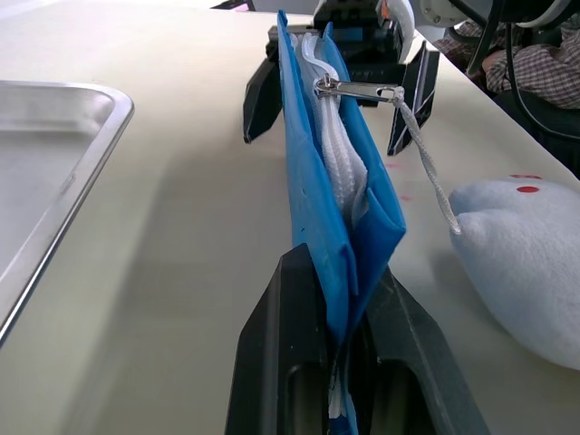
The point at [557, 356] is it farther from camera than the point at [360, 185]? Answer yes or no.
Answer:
yes
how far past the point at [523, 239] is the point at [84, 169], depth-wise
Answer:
4.0 cm
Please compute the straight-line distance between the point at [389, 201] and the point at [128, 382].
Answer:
11.6 cm
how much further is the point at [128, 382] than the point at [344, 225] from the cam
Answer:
6.0 cm
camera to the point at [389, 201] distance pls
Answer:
6.4 cm
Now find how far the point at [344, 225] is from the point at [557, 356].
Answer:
10.6 cm
